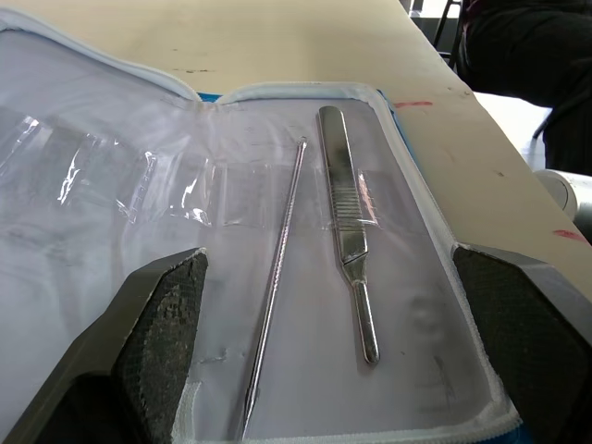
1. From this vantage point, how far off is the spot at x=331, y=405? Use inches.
It's about 3.0 in away.
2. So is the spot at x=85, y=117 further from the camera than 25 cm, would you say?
No.
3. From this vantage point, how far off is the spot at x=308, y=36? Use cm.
Depth: 25.9 cm.
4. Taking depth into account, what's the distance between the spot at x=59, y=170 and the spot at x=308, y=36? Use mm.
Somewhere around 201 mm.
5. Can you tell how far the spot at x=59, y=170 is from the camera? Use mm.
The depth is 119 mm.
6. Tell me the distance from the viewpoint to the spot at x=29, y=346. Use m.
About 0.079 m from the camera.
